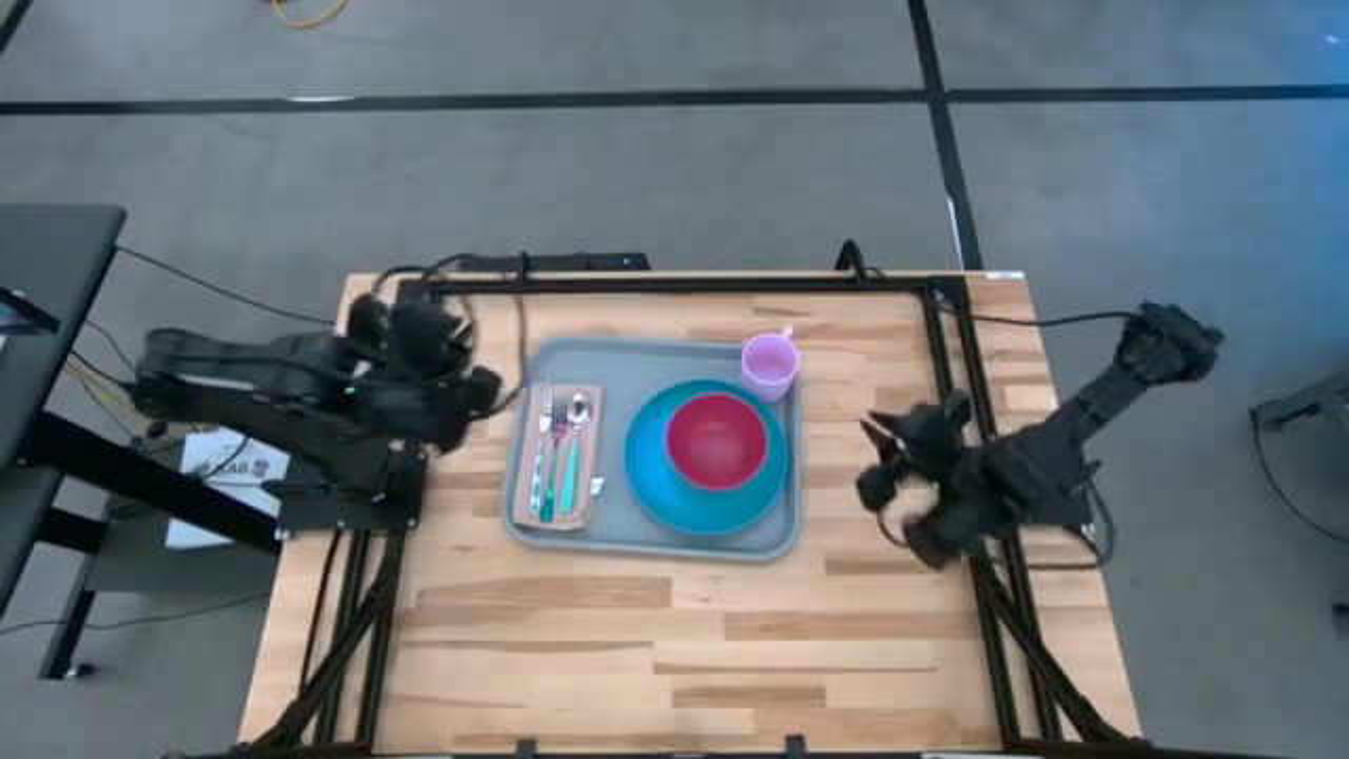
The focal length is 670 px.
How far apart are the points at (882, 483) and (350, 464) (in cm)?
67.7
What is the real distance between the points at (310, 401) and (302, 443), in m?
0.296
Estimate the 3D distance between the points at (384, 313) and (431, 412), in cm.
13.5
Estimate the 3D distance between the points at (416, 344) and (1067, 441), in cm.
66.6
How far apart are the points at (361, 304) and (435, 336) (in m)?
0.107
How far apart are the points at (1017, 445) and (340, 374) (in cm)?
65.1
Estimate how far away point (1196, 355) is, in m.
0.718
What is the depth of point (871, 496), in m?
0.792
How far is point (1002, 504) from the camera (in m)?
0.734
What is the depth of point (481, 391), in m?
0.718
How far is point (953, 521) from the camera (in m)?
0.701
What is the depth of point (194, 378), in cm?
63.1
